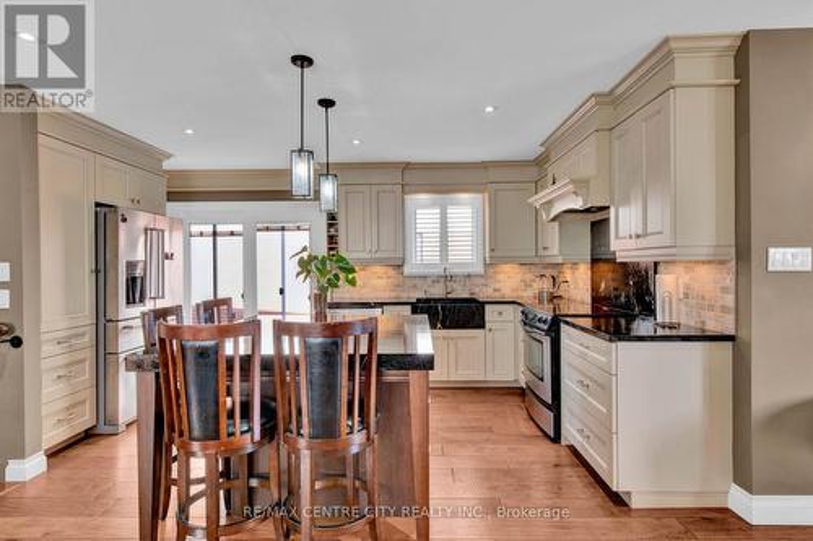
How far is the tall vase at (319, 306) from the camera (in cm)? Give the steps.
Edges: (318, 290), (318, 322)
Actual span ≈ 18.6 cm
Apparent span = 322 - 290 = 32 px
Focal length ≈ 480 px
Depth = focal length × actual span / apparent span = 480 × 18.6 / 32 = 279.0 cm
